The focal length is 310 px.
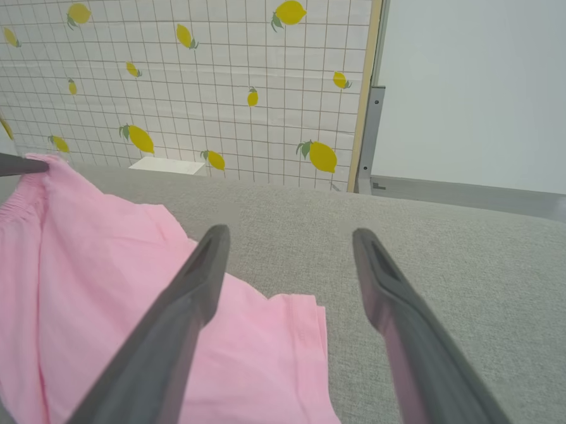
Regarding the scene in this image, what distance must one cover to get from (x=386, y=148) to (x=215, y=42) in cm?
58.0

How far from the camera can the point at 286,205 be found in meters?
0.374

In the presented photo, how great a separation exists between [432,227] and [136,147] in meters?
0.963

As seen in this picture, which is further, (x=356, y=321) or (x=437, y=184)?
(x=437, y=184)

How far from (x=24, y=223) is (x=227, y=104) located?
707 mm

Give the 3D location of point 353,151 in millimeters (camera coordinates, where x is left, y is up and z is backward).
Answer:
(-195, 166, -855)

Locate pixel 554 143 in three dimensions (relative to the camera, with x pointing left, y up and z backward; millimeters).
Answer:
(-761, 193, -862)

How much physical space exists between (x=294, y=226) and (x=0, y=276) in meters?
0.241

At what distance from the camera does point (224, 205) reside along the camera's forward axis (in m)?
0.369

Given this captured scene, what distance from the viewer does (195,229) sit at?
0.322 m

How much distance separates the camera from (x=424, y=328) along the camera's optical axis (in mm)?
71

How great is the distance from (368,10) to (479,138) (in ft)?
1.635

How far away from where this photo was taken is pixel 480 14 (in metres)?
0.741

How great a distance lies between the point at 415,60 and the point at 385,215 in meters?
0.664

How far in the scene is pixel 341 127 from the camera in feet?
2.718

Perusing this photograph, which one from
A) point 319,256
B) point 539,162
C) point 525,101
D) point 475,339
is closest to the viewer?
point 475,339

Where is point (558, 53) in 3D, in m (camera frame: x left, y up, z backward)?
(-0.682, 0.392, -0.747)

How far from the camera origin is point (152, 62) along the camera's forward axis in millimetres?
852

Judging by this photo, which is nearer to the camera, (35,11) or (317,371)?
(317,371)

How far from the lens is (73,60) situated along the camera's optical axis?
0.900 meters

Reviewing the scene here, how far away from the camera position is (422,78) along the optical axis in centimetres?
84.5

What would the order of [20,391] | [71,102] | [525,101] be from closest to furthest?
[20,391], [525,101], [71,102]

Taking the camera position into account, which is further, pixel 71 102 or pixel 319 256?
pixel 71 102
